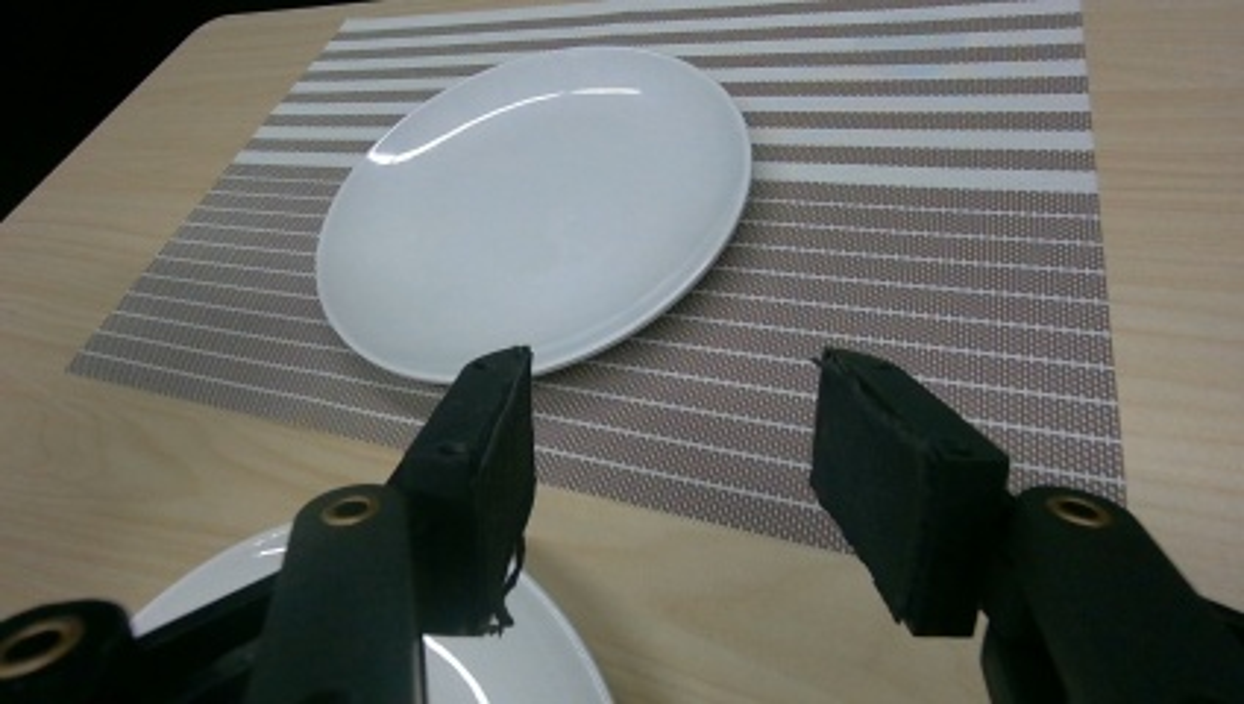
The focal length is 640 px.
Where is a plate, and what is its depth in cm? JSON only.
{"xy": [538, 209], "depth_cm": 29.8}
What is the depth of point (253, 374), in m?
0.288
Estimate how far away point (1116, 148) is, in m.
0.242
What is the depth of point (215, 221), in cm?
36.3
